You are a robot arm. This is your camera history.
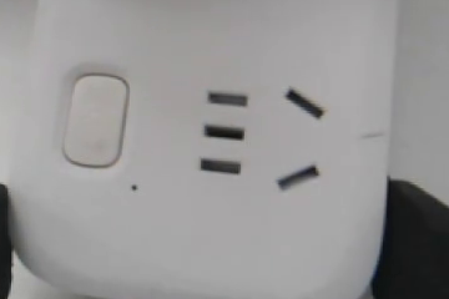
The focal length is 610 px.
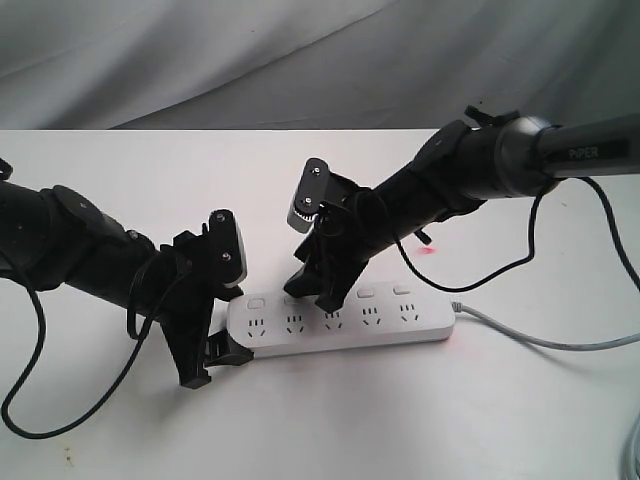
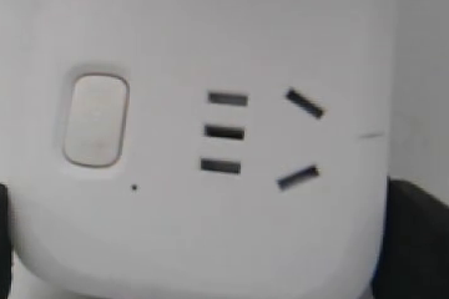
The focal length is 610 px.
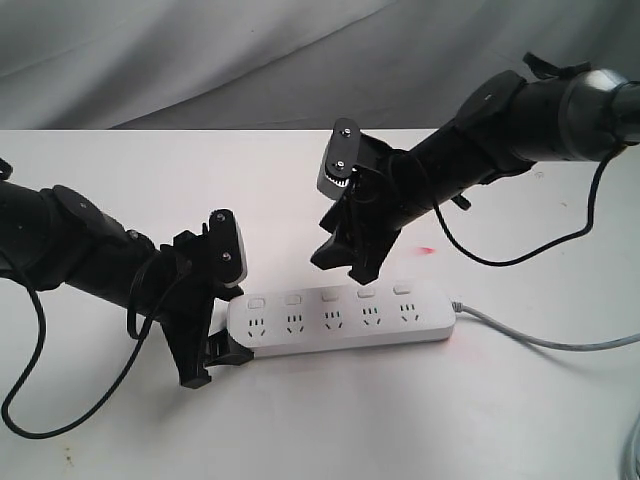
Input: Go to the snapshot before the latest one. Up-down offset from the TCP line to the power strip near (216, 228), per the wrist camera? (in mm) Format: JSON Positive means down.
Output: {"down_mm": -12}
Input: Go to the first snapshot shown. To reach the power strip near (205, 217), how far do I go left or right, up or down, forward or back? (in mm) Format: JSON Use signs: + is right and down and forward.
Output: {"right_mm": 1, "down_mm": -13, "forward_mm": -8}
